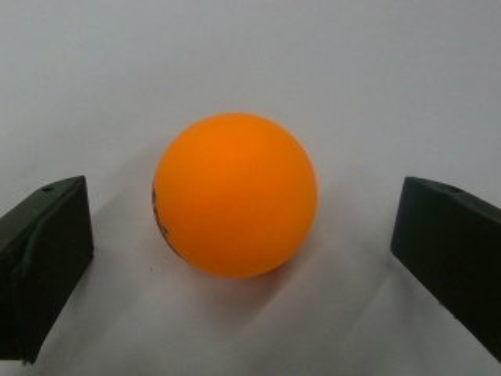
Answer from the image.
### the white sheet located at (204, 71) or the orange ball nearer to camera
the orange ball

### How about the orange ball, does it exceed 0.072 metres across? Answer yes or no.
no

